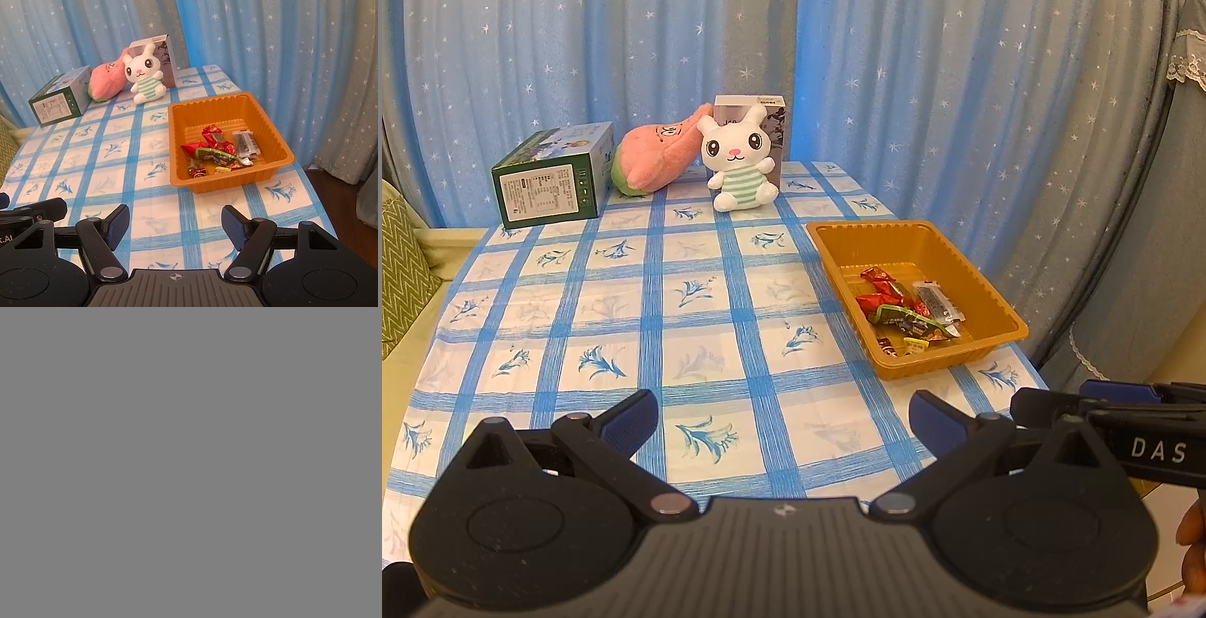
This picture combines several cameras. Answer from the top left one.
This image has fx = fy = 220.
the tray located at column 279, row 141 range from camera = 39.0 cm
point column 337, row 65 camera range = 81.4 cm
point column 194, row 80 observed depth = 80.2 cm
point column 293, row 31 vs point column 295, row 91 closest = point column 293, row 31
distance point column 117, row 15 to point column 65, row 107 = 50.2 cm
